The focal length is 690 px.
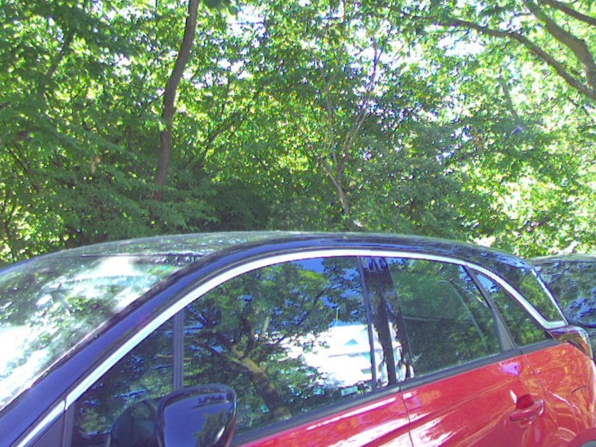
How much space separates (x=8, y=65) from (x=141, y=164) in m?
5.88

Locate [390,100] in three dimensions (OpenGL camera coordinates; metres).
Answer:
(1.39, 1.80, -10.87)

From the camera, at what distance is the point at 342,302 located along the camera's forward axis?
12.2ft

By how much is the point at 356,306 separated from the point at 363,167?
4.88 metres

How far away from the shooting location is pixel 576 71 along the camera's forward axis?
14113mm

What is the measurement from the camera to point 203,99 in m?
12.1

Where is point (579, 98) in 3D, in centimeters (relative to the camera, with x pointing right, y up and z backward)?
(1061, 458, -2794)

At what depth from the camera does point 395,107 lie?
10845 mm

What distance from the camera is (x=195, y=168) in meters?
11.0

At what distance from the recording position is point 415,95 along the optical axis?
10250mm

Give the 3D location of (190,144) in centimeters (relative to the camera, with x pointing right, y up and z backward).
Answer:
(-194, 136, -1219)

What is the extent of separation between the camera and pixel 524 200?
45.1 feet

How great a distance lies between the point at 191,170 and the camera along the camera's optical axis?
1002 centimetres

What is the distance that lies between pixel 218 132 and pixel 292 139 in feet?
4.46

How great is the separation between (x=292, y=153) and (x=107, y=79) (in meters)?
8.93

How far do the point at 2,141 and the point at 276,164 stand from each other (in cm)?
688

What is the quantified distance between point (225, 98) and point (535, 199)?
6.01 meters

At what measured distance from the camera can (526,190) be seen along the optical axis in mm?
13080
